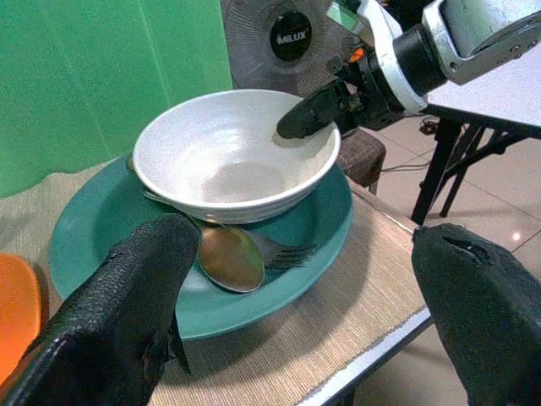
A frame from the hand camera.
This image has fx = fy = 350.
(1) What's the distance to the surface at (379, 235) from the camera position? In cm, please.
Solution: Somewhere near 26.6 cm.
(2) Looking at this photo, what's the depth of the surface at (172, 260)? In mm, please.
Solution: Estimated at 82 mm.
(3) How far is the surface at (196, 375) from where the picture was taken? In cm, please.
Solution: It's about 20.0 cm away.
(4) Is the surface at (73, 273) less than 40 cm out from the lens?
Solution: Yes
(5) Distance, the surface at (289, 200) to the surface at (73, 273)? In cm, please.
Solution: I get 15.6 cm.
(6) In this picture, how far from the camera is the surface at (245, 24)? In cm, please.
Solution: I'd say 65.3 cm.
